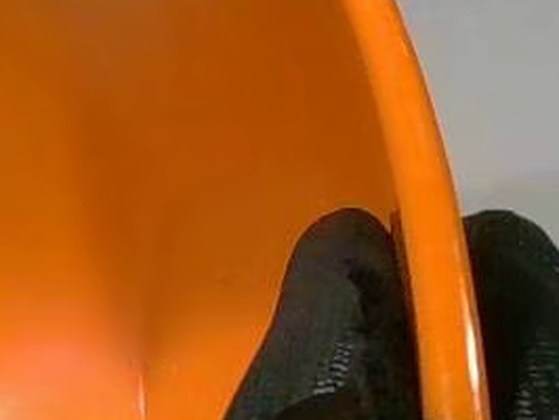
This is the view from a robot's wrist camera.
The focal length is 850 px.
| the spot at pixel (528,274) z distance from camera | 2.9 inches |
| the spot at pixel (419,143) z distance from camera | 2.8 inches |
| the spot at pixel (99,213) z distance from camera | 7.3 inches |
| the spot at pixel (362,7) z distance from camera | 2.9 inches |
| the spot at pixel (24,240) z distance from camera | 7.6 inches |
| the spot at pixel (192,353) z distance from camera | 6.8 inches |
